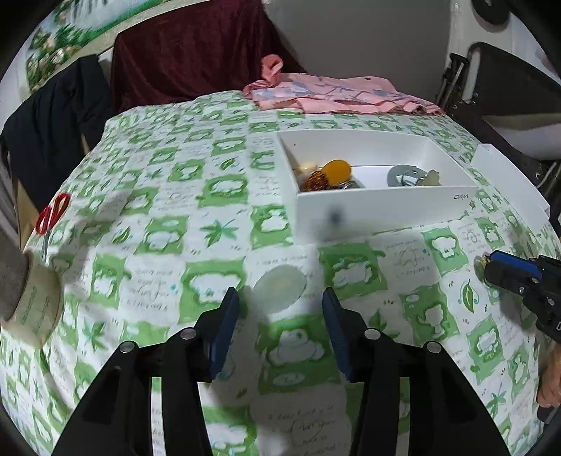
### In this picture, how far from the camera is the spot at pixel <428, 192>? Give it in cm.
13.3

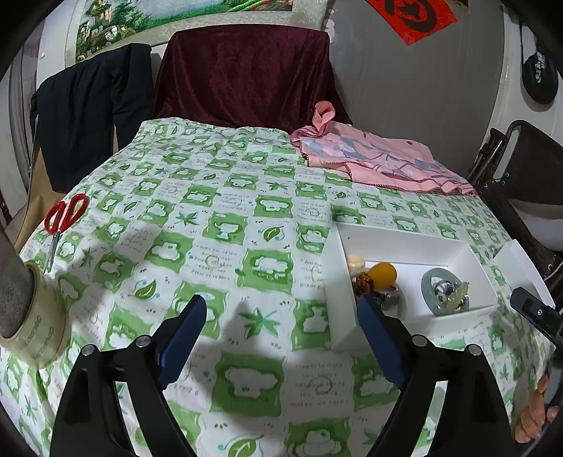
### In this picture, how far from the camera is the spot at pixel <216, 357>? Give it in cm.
12.5

